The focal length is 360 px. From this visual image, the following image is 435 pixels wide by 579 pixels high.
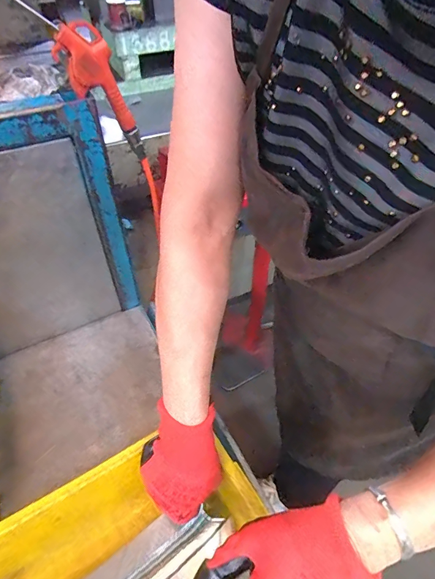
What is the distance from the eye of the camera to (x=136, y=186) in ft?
2.682

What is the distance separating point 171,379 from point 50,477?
29.5cm

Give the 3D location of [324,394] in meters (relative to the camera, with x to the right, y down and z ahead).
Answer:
(0.144, 0.142, 0.488)

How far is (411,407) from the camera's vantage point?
0.428 meters

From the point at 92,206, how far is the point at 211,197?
297 mm

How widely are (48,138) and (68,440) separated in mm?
434

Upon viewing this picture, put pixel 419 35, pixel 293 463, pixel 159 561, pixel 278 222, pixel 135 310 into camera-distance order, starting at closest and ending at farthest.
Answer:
pixel 419 35 → pixel 278 222 → pixel 159 561 → pixel 135 310 → pixel 293 463

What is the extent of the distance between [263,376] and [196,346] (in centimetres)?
102.5

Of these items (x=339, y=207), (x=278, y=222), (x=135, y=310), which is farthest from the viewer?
(x=135, y=310)

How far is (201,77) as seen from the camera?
25.8 cm

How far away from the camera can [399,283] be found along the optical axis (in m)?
0.236

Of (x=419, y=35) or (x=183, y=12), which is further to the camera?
(x=183, y=12)

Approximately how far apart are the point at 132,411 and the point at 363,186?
1.651 ft

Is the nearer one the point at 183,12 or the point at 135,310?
the point at 183,12

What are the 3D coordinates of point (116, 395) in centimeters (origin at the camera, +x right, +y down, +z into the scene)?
(-17.0, 17.9, 60.7)

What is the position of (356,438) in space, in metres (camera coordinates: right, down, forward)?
(0.195, 0.208, 0.504)

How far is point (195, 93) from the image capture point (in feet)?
0.877

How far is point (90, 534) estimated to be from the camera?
1.545 feet

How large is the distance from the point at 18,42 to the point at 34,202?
1.061 metres

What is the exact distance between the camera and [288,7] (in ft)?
0.643

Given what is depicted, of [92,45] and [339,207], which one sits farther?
[92,45]

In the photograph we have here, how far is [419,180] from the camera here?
0.184m

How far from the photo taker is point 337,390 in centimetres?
47.2
